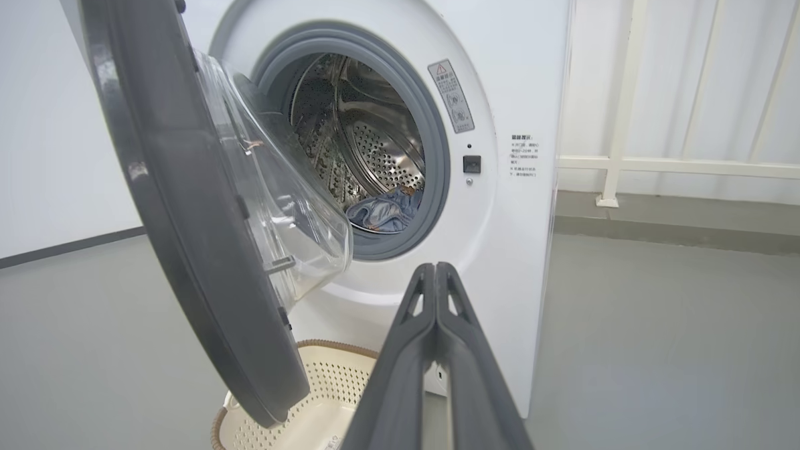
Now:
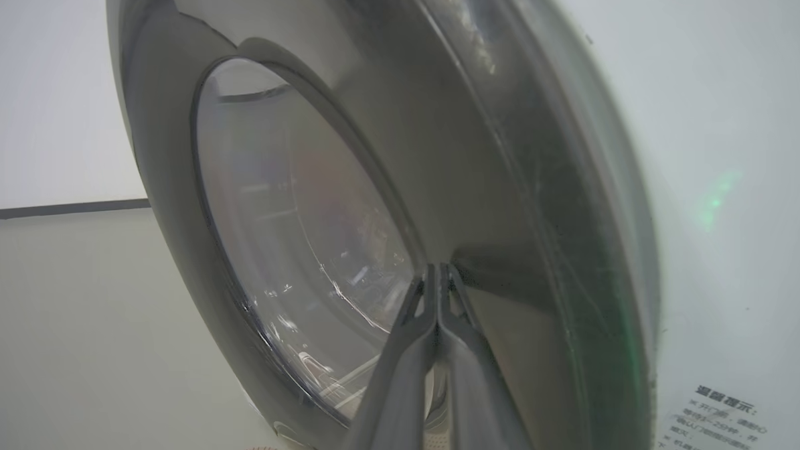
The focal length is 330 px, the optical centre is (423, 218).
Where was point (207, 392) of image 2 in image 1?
hidden
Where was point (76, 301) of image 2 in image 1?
[121, 302]
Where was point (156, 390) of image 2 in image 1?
hidden
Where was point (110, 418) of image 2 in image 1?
[189, 362]
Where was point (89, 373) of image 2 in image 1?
[157, 341]
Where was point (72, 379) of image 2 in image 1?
[144, 348]
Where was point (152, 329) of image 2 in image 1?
hidden
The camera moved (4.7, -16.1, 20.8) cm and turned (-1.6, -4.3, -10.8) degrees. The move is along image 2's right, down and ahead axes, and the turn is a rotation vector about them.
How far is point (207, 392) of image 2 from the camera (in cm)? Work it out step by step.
Same point in image 1: hidden, so can't triangulate
Depth by eye ≈ 63.2 cm
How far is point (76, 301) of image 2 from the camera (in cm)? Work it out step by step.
Same point in image 1: (121, 302)
Lens distortion: too large to triangulate
Depth by eye ≈ 82.6 cm
